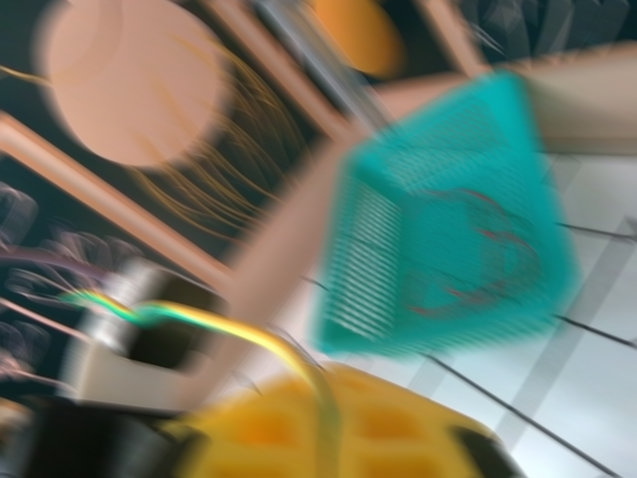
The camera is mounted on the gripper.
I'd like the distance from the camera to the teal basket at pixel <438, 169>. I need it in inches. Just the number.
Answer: 23.8
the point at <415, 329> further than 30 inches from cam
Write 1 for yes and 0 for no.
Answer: 0
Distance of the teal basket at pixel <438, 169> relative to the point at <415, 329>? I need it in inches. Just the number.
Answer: 12.9
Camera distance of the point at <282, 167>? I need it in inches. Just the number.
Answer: 28.2
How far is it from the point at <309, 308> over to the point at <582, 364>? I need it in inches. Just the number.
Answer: 15.6
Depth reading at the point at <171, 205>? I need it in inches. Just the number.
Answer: 25.3
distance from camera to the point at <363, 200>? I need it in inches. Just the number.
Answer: 23.4
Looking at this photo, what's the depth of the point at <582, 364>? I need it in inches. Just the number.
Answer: 13.4
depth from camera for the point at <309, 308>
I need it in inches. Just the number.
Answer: 25.7
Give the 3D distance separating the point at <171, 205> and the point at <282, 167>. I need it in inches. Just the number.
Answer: 8.0
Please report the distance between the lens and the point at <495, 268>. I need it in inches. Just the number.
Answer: 17.9
